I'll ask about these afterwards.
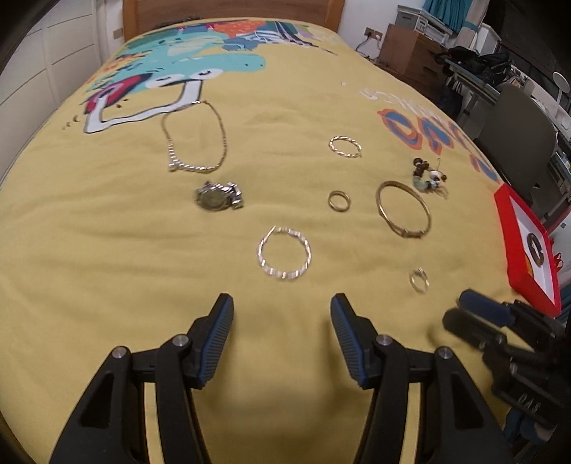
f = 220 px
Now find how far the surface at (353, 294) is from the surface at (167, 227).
14.9 centimeters
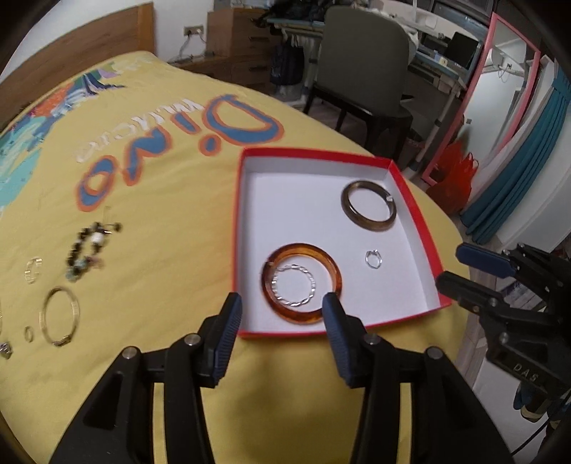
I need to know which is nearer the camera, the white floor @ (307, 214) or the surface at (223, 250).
The surface at (223, 250)
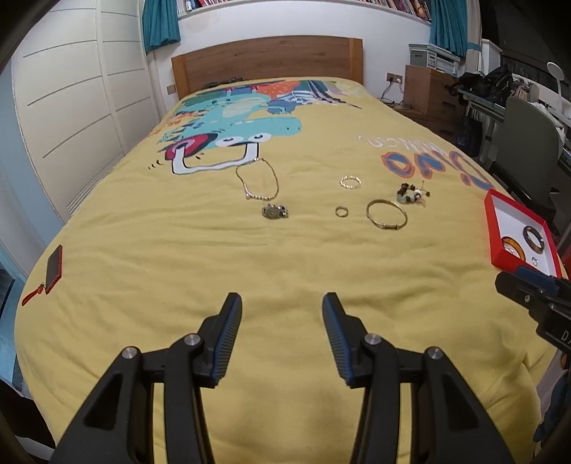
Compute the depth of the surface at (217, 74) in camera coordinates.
132.8 centimeters
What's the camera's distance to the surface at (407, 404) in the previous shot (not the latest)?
13.6 centimeters
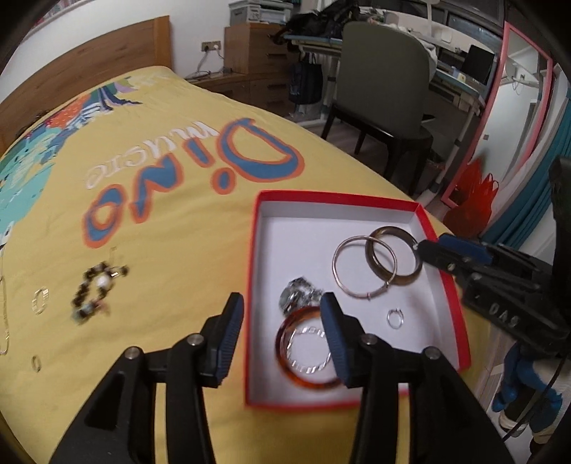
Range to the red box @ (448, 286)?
17.6 centimeters
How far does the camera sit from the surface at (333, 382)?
14.7 centimeters
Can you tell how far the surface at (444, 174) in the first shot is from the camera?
24.1 centimeters
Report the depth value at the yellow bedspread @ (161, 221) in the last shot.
23.4 centimeters
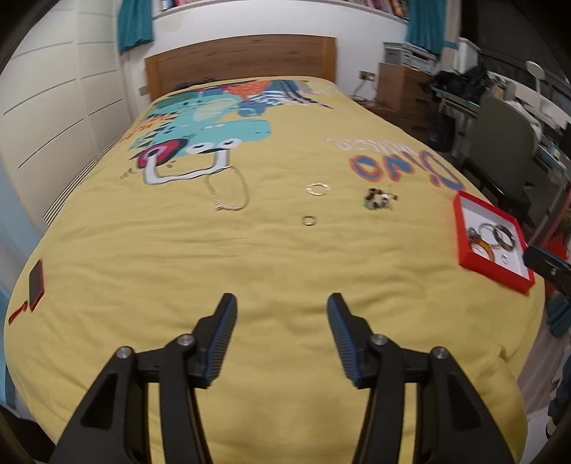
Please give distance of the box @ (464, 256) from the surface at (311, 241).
26.5 centimeters
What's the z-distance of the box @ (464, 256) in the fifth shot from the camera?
26.9 centimeters
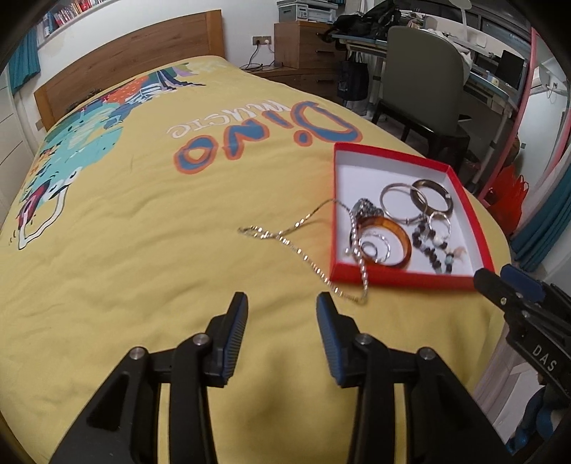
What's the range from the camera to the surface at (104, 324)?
16.7 centimeters
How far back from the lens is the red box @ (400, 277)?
17.7 centimeters
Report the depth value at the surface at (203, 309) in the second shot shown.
17.2 centimeters
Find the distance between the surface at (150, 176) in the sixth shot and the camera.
30.1 centimeters
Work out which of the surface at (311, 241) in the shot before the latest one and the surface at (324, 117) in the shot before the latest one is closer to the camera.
The surface at (311, 241) in the shot before the latest one
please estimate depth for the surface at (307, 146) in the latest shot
33.4 centimeters
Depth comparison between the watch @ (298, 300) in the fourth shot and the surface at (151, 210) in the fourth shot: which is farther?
The surface at (151, 210) in the fourth shot
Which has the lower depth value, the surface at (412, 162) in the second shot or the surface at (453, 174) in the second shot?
The surface at (453, 174) in the second shot
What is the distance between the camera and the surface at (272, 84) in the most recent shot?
65.2 centimeters
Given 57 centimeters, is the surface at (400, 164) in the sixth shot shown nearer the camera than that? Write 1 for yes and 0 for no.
1
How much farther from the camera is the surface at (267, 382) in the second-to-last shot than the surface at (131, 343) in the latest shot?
3.4 centimeters
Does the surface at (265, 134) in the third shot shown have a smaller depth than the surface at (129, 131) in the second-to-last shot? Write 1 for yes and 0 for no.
1
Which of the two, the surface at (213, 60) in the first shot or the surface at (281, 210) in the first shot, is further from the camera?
The surface at (213, 60) in the first shot
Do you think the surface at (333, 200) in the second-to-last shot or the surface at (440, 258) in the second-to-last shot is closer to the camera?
The surface at (440, 258) in the second-to-last shot
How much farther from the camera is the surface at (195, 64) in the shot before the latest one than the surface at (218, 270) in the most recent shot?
98.4 centimeters
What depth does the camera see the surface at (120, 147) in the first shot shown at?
19.8 centimeters
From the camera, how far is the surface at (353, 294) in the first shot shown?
14.6 centimeters
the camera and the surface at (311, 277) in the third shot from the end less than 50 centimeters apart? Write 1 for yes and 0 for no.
1
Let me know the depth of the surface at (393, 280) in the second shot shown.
20.7 centimeters
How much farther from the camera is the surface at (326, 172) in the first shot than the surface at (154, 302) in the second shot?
3.7 centimeters
